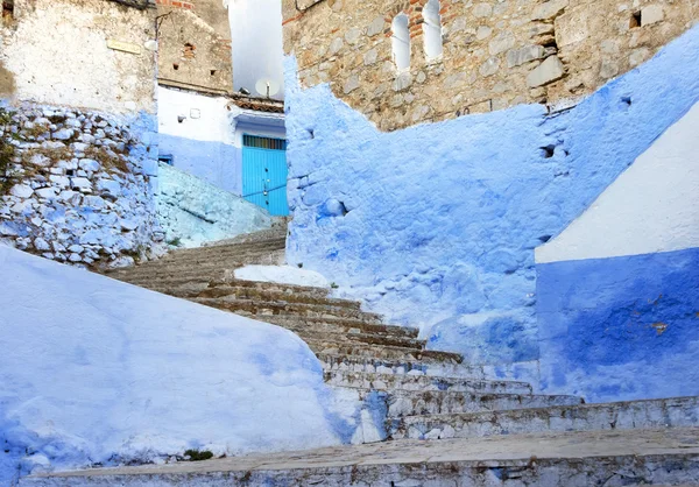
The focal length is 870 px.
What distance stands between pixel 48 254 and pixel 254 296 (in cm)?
325

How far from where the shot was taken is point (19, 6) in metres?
9.38

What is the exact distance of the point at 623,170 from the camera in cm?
583

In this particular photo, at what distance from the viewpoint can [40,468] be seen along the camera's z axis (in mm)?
3645

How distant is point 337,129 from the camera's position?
26.8 feet

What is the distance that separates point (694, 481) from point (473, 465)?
66cm

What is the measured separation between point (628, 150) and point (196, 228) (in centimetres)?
710

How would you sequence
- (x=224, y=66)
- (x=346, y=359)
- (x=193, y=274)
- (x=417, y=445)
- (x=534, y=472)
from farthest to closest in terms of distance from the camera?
(x=224, y=66)
(x=193, y=274)
(x=346, y=359)
(x=417, y=445)
(x=534, y=472)

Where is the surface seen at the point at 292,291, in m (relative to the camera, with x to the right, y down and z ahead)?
(-0.47, 0.40, 7.24)

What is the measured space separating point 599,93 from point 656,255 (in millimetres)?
1424

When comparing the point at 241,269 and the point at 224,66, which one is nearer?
the point at 241,269

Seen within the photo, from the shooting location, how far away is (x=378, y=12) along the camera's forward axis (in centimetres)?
788

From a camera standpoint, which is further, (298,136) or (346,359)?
(298,136)

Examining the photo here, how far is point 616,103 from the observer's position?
6027 millimetres

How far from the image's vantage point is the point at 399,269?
7.37 m

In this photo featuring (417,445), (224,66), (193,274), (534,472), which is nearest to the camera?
(534,472)

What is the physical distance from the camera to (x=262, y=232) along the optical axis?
35.2ft

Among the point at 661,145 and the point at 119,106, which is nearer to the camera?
the point at 661,145

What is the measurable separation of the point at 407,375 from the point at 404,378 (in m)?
0.05

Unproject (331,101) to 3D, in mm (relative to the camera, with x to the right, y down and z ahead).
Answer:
(-173, -1353, 8281)

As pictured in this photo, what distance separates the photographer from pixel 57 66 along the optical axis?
9.48m

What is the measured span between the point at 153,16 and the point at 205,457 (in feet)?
25.1

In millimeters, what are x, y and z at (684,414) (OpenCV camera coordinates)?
(1413, 720, 3654)
